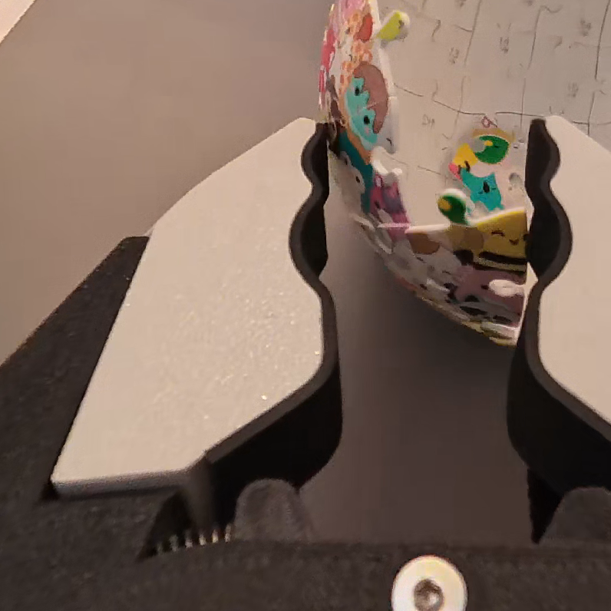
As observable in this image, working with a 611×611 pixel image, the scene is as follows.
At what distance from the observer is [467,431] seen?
0.201 m

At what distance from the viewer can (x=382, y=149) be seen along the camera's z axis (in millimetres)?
116

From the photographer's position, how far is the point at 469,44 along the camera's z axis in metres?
0.168

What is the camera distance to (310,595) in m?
0.057

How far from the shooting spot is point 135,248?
98mm

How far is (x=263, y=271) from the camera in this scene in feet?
0.296

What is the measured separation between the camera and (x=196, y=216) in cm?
10.0

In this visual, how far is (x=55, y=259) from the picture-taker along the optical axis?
212mm
